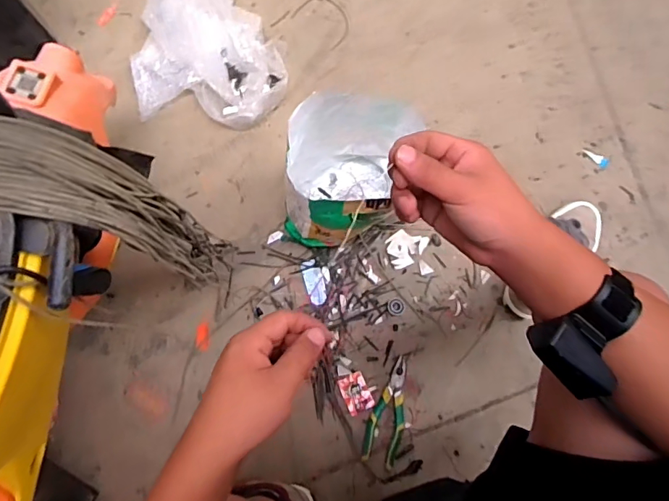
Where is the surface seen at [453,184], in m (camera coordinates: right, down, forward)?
(0.088, -0.048, 0.341)

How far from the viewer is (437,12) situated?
1106 mm

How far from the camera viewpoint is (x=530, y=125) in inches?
40.29

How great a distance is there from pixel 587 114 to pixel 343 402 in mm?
825

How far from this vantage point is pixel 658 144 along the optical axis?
3.331ft

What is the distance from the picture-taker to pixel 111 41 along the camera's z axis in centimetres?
108.2

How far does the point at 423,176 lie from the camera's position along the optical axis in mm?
343

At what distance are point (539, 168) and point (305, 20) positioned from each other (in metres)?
0.647

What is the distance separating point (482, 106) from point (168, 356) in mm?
862

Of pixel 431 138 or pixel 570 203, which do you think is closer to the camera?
pixel 431 138

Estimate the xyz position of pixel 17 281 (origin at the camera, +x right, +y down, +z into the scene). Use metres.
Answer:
(-0.273, 0.027, 0.397)

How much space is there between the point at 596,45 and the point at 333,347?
3.048ft

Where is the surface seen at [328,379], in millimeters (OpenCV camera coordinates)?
(-12, 249, 887)

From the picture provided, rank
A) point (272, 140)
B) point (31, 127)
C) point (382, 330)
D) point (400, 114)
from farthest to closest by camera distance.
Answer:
point (272, 140) → point (382, 330) → point (400, 114) → point (31, 127)

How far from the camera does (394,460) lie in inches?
33.33

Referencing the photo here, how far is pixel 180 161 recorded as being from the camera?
1023mm

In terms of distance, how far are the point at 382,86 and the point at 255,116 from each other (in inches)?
11.64

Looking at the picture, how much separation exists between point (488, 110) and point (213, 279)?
2.312 feet

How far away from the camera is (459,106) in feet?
3.426

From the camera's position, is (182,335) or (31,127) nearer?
(31,127)

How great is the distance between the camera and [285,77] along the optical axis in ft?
3.467

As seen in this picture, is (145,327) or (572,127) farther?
(572,127)

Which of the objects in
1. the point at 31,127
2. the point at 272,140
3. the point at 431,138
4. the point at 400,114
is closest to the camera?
the point at 431,138
